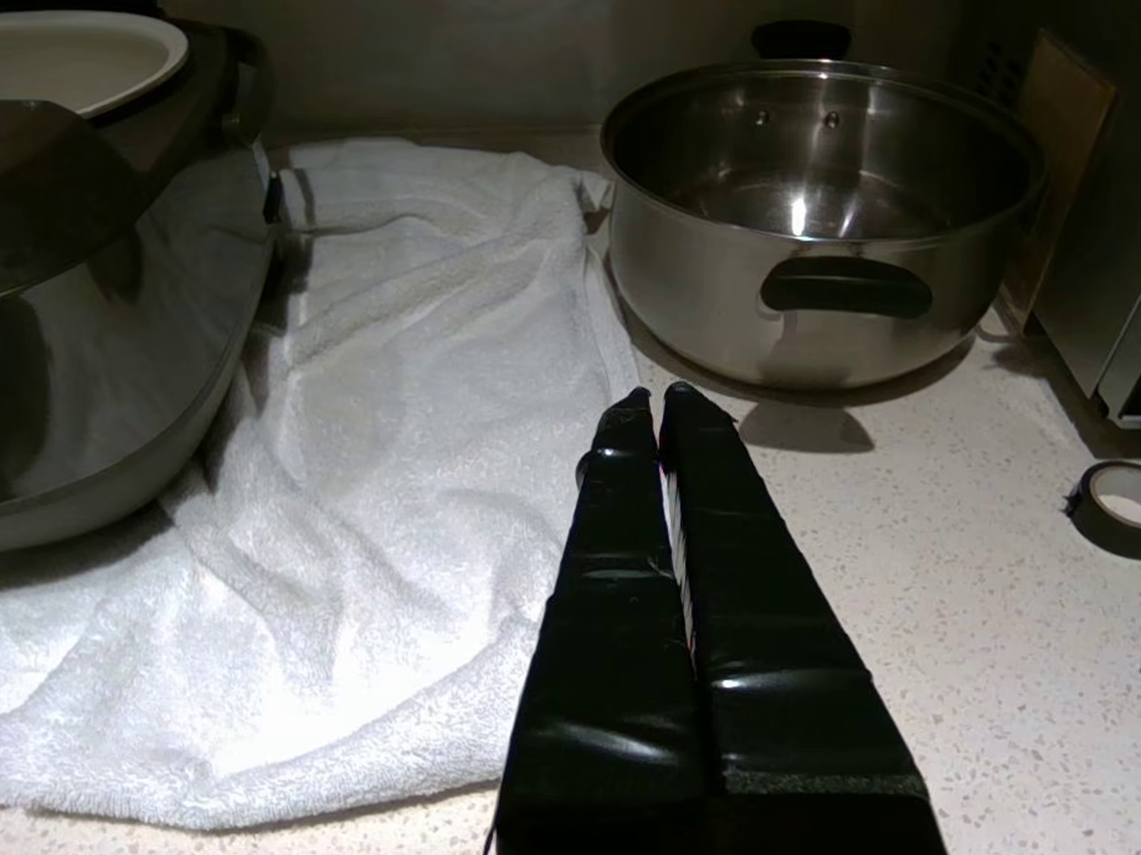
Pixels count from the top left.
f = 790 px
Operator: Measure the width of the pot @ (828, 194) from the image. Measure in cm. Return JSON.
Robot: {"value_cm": 21.8}
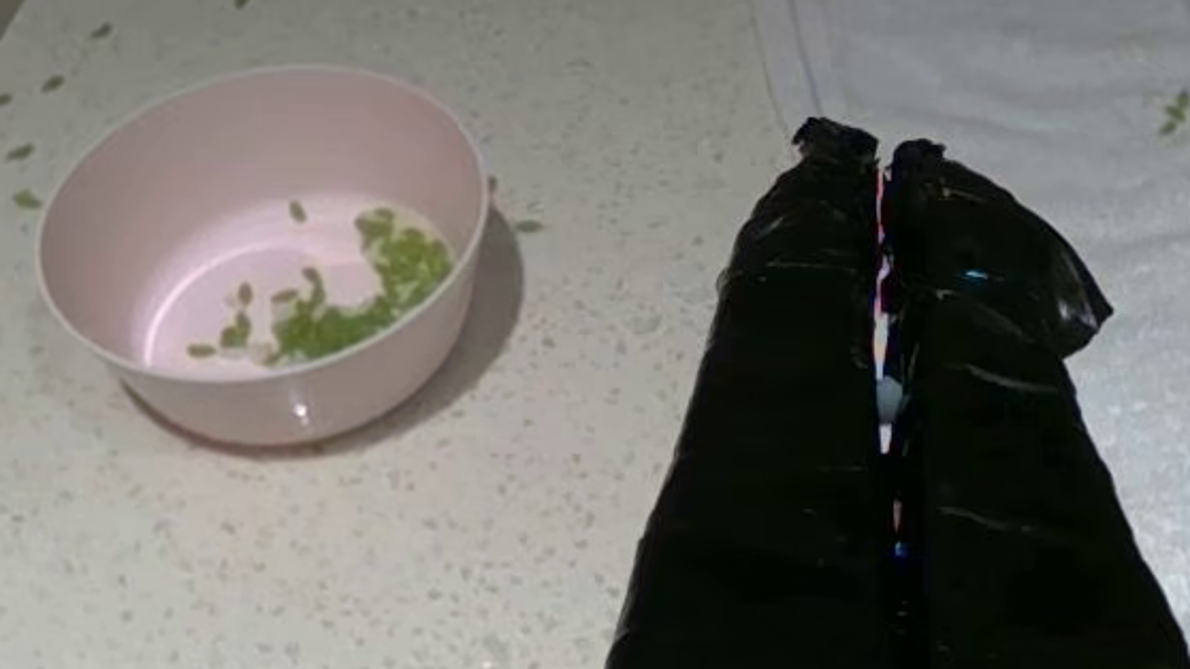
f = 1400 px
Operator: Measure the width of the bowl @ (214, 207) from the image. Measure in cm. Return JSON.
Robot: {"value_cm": 11.5}
